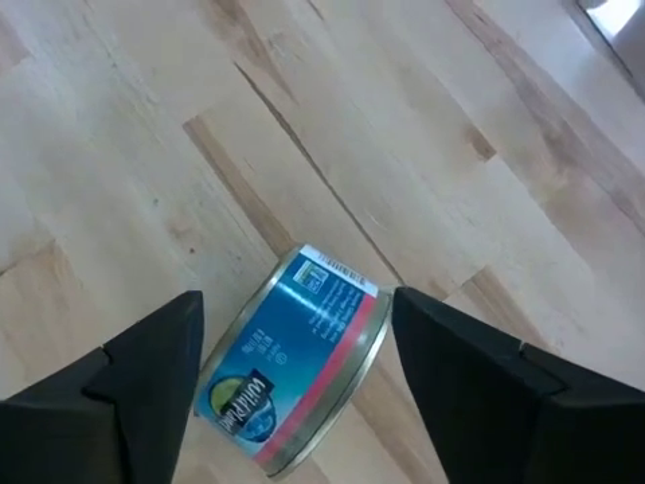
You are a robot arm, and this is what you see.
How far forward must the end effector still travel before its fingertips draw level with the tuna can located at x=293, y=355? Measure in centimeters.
2.3
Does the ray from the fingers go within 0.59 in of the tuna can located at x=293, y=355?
no
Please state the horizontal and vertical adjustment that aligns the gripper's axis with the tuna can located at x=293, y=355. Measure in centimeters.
0.2 left and 2.9 down
